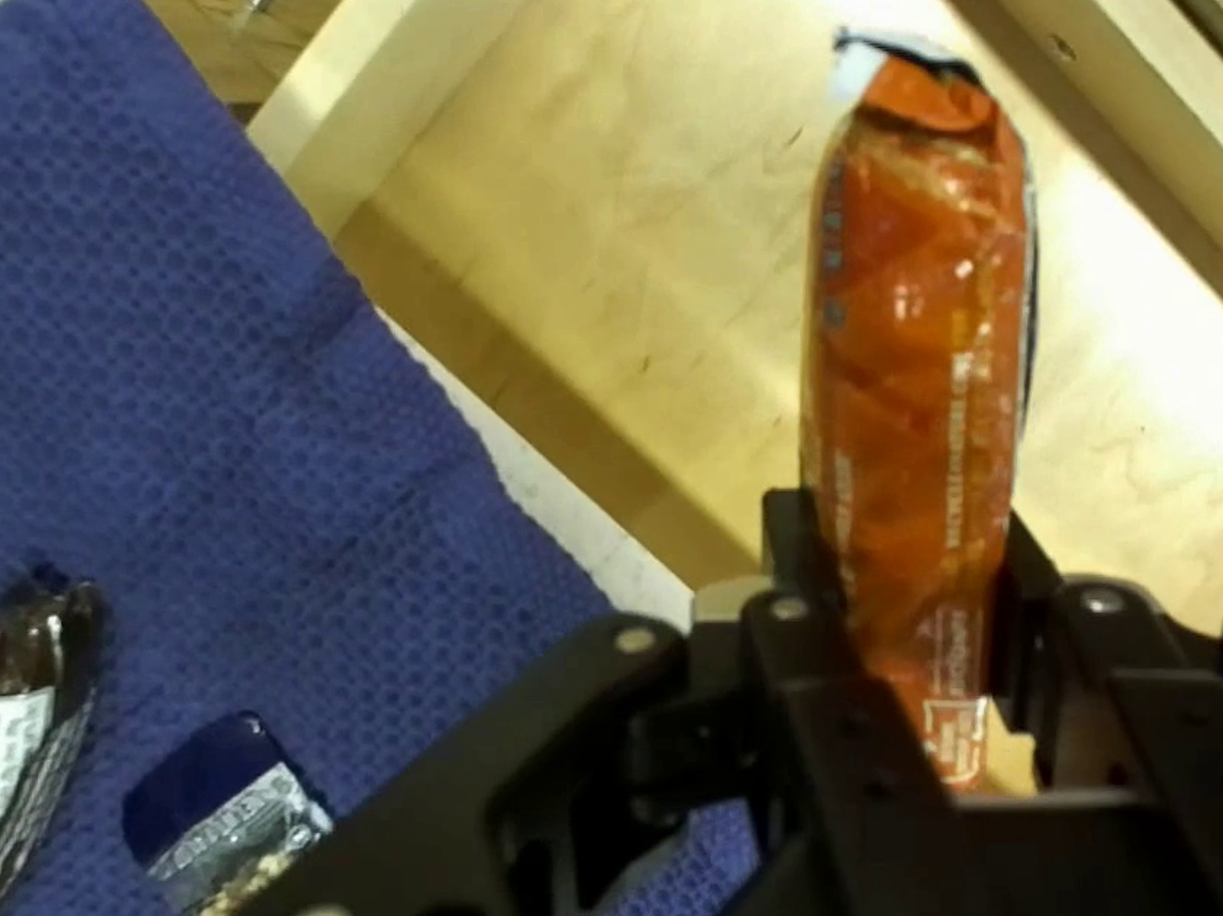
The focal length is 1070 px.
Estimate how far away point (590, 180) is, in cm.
34.4
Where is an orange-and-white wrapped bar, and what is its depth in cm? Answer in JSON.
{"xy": [918, 327], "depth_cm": 13.0}
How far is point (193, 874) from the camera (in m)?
0.23
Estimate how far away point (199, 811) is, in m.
0.23
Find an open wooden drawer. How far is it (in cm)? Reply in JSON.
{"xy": [623, 225], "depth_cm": 34.7}
